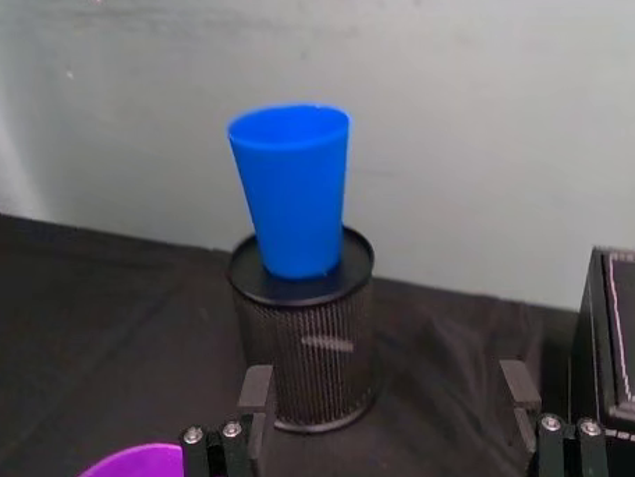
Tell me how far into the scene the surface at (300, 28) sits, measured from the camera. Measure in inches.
26.2 inches from the camera.
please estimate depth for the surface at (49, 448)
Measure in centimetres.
Its depth is about 33.8 centimetres.
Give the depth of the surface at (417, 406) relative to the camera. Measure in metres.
Depth: 0.343 metres.
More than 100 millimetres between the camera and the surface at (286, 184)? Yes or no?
yes
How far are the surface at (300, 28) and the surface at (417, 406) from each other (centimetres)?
They're about 49.3 centimetres apart.
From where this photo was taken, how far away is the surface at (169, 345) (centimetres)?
The surface at (169, 345) sits about 40.7 centimetres away.
